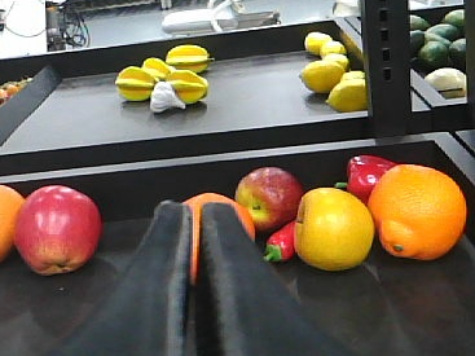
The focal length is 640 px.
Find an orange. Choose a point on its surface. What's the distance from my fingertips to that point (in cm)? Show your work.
Where the fingertips would meet: pixel (205, 250), depth ≈ 12.0 cm
Orange: pixel (417, 203), depth ≈ 63.5 cm
Forward = object depth - fingertip depth = 63.5 - 12.0 = 51.5 cm
Right of the fingertips ≈ 20.7 cm
Down from the fingertips ≈ 8.1 cm
Total distance = √(forward² + right² + down²) = √(51.5² + 20.7² + 8.1²) = 56.1 cm
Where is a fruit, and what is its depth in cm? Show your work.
Position in the image: (333, 229)
Edge pixels: (334, 188), (334, 269)
Size in pixels = 269 - 188 = 81 px
Actual size ≈ 8.1 cm
Depth = focal length · actual size / size in pixels = 640 · 8.1 / 81 = 64.0 cm
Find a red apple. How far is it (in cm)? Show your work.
Position in the image: (60, 220)
Edge pixels: (43, 275), (72, 187)
Size in pixels = √((72 - 43)² + (275 - 187)²) = 93 px
Actual size ≈ 10.0 cm
Depth = focal length · actual size / size in pixels = 640 · 10.0 / 93 = 68.8 cm
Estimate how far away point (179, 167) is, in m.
0.821
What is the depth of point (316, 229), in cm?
63.9
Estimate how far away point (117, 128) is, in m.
1.195
